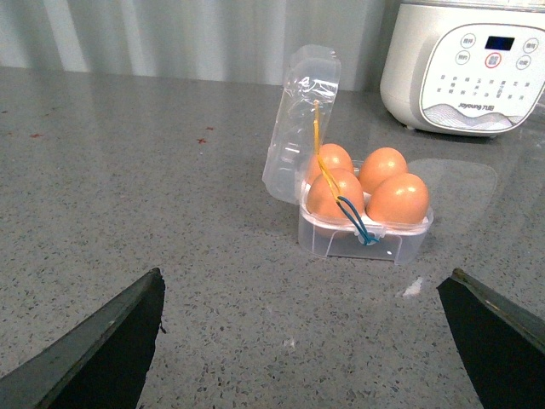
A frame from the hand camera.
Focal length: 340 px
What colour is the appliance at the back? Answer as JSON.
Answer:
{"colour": "white"}
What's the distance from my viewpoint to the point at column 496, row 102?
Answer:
0.441 m
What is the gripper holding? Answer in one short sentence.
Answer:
The gripper isn't holding anything.
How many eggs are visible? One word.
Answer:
Four
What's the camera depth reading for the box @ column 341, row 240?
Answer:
0.247 m
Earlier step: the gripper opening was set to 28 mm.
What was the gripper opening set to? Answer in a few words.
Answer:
It was 28 mm.
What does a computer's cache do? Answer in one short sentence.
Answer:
It keeps frequently used data close at hand so it can be accessed faster.
